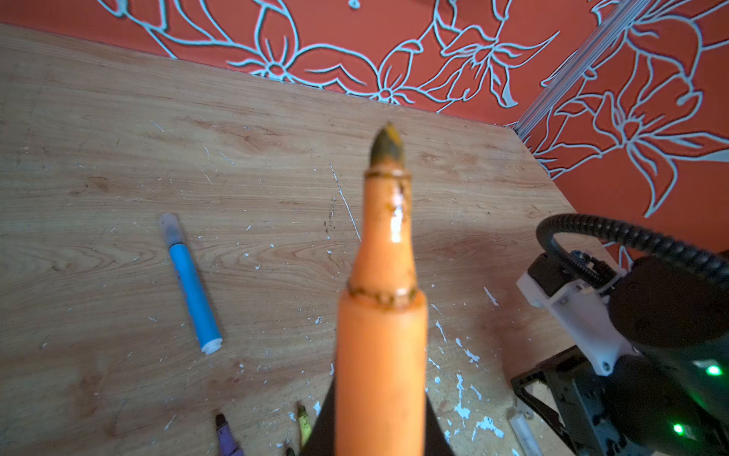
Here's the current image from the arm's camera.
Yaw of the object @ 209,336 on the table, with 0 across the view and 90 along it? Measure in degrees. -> 55
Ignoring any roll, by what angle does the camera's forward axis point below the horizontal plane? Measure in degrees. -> 50
